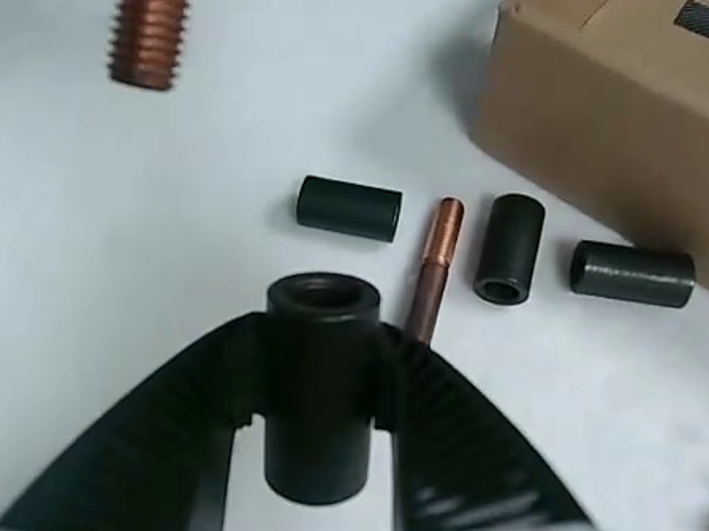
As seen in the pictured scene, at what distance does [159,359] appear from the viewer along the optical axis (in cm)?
22.4

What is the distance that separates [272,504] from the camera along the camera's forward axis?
0.203 m

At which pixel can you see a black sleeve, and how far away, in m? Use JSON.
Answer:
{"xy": [325, 397], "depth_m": 0.127}

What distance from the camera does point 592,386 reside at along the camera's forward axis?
0.725 ft

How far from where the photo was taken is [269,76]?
11.11 inches

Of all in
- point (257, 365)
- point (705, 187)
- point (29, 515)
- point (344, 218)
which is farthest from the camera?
point (344, 218)

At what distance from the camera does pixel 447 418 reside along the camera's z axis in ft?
0.356

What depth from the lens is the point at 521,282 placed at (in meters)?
0.224

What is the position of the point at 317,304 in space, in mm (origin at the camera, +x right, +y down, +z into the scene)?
(-7, 7, 136)

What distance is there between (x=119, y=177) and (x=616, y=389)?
0.601 ft

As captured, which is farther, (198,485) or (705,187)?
(705,187)

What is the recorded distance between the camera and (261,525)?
20.0 cm

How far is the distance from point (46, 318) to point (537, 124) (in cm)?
17.2

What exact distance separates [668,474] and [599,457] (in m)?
0.020

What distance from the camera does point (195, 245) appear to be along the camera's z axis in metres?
0.244

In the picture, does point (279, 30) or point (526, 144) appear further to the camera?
point (279, 30)

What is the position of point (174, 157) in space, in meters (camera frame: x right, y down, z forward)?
(-0.067, -0.040, 0.263)

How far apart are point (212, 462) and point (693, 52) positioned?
0.270 meters
